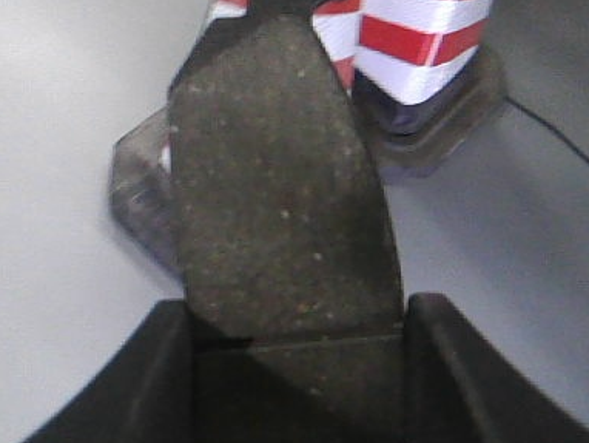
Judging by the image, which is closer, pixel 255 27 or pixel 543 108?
pixel 255 27

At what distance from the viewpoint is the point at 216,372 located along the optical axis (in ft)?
0.425

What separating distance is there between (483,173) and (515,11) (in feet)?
1.322

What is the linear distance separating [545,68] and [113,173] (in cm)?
82.9

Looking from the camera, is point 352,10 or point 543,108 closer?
point 352,10

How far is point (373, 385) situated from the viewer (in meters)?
0.129

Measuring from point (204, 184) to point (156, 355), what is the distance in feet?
0.094

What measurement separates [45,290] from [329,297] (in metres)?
0.984

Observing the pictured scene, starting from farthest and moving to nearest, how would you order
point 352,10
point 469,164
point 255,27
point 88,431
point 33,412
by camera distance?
point 469,164 > point 33,412 > point 352,10 > point 255,27 > point 88,431

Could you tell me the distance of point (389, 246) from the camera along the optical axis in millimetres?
125

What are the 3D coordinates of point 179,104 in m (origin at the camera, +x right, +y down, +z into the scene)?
(-0.019, -0.019, 0.124)

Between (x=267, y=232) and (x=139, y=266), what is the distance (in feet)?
3.221

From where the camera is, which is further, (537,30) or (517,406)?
(537,30)

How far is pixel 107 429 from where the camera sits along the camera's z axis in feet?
0.327

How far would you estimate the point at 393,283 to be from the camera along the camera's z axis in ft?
0.413

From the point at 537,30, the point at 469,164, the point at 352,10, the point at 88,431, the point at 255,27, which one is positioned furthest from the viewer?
the point at 537,30

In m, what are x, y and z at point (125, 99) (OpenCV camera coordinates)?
(-0.268, -0.194, 1.203)

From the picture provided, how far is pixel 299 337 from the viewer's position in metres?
0.128

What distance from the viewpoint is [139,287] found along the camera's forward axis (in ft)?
3.505

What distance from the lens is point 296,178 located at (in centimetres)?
12.4

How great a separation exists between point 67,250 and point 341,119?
3.313 feet

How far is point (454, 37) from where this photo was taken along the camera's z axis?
111.5 centimetres

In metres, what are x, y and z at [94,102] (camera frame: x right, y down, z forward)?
(-0.314, -0.187, 1.193)
